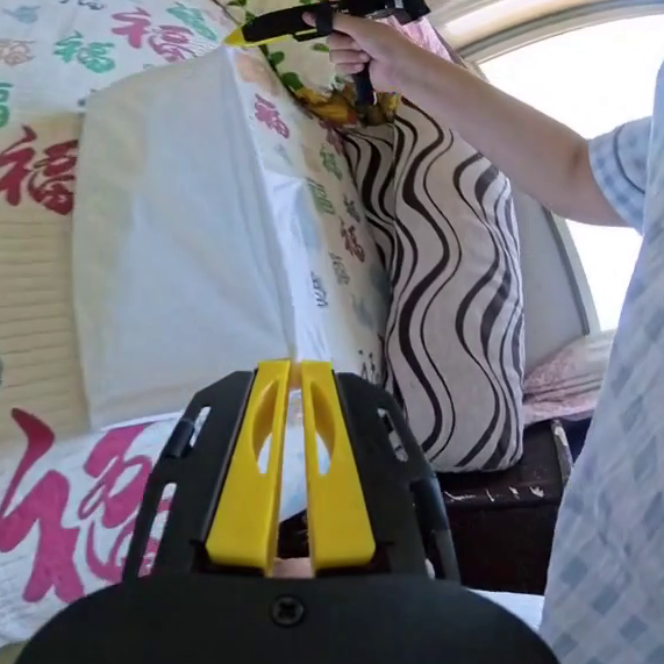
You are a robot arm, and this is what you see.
For this image, is the spot at (544, 478) less than 100 cm away from the camera? Answer yes or no.
Answer: yes
Next: the spot at (509, 542) or the spot at (383, 269), which is closer to the camera?
Answer: spot at (509, 542)
Measure how far the spot at (436, 300) and the spot at (84, 440) are from each other. Use centimeters. Leave out the unit.
Answer: 70.8
Which of the spot at (436, 300) and the spot at (84, 440) is the camera farther from?
Answer: spot at (436, 300)
How do the spot at (301, 186) and the spot at (22, 332) compare, which is closer to the camera?
Answer: spot at (22, 332)
The spot at (22, 332) and the spot at (544, 478): distance in centimeters? Leave out the unit.
Answer: 89.2
